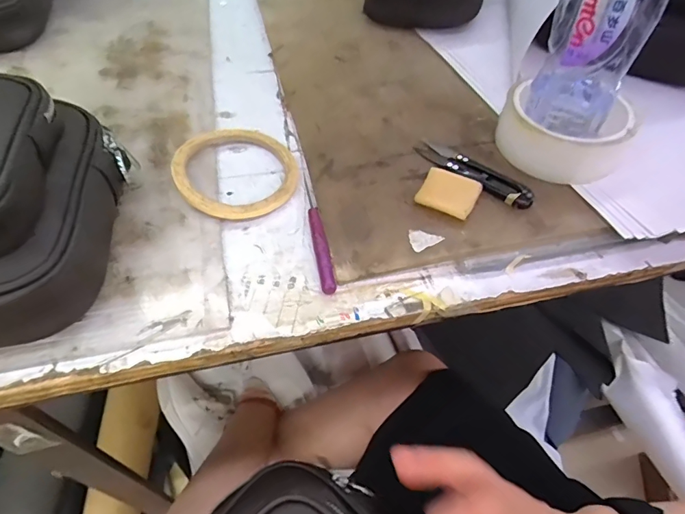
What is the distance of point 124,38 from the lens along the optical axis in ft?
1.54

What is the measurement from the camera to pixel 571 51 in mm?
282

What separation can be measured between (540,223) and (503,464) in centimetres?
33.0

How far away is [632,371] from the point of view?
32.91 inches

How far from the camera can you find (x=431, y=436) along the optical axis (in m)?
0.53

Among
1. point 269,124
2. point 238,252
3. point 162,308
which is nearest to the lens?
point 162,308

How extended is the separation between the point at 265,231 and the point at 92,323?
0.12 m

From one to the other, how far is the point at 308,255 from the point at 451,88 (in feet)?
0.74

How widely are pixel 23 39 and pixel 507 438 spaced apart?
0.67 meters

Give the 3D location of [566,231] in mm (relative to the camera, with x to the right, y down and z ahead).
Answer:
(156, -17, 310)

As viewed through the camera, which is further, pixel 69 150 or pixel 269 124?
pixel 269 124

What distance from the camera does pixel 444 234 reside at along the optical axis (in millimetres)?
305

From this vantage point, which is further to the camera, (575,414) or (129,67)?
(575,414)

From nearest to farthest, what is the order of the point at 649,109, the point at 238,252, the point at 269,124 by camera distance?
the point at 238,252 → the point at 269,124 → the point at 649,109

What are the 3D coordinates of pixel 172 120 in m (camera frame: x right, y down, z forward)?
(-0.146, -0.116, 0.381)

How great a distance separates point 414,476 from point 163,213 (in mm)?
237

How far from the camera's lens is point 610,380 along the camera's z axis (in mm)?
845

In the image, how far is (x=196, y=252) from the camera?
298 millimetres

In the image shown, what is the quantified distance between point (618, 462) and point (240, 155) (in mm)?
1103

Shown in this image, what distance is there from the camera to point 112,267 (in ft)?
0.93

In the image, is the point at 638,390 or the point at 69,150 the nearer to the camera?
the point at 69,150

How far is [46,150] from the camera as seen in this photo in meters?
0.25

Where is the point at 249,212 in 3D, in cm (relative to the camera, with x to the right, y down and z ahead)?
(-6.6, -3.2, 31.8)
